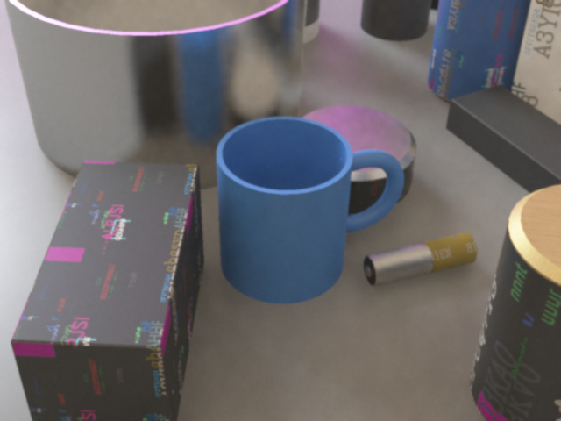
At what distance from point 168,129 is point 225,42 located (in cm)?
6.6

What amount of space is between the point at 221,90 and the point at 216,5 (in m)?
0.179

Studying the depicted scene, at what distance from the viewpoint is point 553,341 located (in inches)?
13.30

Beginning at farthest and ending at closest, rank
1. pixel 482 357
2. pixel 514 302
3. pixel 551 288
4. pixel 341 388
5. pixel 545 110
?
pixel 545 110 > pixel 341 388 > pixel 482 357 > pixel 514 302 > pixel 551 288

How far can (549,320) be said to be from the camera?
13.13 inches

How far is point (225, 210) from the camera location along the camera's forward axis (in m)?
0.439

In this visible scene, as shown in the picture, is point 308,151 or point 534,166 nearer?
point 308,151

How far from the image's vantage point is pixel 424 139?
592 millimetres

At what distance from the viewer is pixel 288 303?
45.9 centimetres

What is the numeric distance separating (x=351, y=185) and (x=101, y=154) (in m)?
0.161

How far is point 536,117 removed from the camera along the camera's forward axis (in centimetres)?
56.9

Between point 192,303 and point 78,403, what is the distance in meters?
0.091

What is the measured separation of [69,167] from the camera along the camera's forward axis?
545 mm

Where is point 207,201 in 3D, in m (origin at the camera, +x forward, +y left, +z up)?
(0.530, 0.047, 0.006)

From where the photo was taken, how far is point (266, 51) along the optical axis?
0.505m

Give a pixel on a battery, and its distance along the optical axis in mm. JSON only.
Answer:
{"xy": [419, 259], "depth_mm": 466}

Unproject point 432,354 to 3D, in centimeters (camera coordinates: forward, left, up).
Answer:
(43.1, -8.0, -7.6)

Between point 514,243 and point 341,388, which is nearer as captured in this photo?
point 514,243
